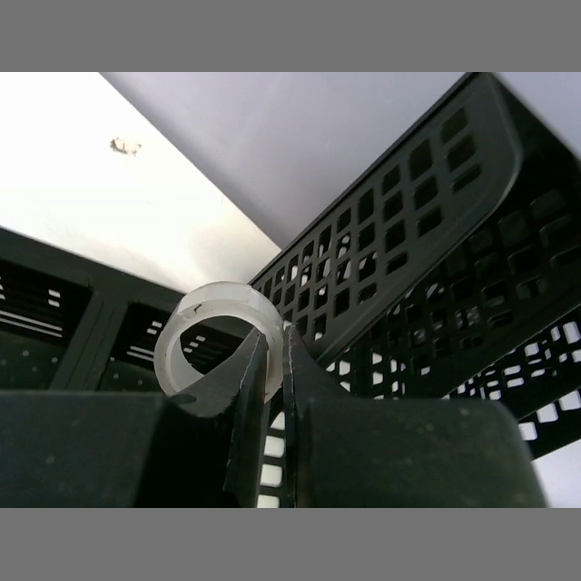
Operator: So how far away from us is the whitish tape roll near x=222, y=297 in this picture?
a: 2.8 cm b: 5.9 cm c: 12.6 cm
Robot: c
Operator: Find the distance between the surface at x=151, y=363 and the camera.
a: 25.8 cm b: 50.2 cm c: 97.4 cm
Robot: a
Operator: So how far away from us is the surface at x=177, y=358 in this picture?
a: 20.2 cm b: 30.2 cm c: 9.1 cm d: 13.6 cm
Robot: d
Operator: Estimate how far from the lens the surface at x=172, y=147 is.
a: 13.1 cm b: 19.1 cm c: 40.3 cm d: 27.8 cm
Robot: c
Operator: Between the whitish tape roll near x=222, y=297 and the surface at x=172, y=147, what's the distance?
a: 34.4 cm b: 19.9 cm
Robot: a
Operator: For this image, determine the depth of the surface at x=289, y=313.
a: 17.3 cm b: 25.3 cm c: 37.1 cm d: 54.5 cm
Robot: b
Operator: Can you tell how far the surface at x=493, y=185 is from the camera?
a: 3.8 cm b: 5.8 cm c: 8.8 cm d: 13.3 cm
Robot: d
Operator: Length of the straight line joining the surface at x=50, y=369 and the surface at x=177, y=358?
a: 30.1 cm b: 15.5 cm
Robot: b
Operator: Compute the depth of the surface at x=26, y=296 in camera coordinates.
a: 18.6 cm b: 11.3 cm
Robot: a
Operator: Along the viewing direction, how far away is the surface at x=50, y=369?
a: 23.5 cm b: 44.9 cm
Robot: a
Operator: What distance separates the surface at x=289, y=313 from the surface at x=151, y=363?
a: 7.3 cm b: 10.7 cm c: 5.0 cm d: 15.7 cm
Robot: b
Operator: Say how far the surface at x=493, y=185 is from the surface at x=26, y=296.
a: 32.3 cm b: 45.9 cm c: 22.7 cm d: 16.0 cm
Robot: c
